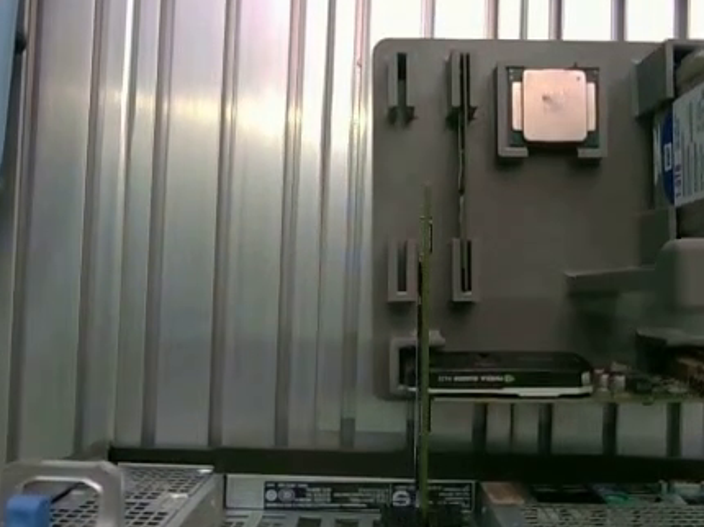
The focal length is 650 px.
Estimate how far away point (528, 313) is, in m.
0.384
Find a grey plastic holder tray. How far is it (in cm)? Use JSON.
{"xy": [550, 213], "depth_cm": 38.6}
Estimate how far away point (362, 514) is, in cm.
36.2
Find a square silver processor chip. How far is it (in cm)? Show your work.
Location: (554, 94)
Edges: (519, 105), (593, 105)
Apparent size = 593 - 519 = 74 px
Actual size ~ 4.4 cm
Depth = focal length * actual size / apparent size = 650 * 4.4 / 74 = 38.6 cm
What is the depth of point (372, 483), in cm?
37.0
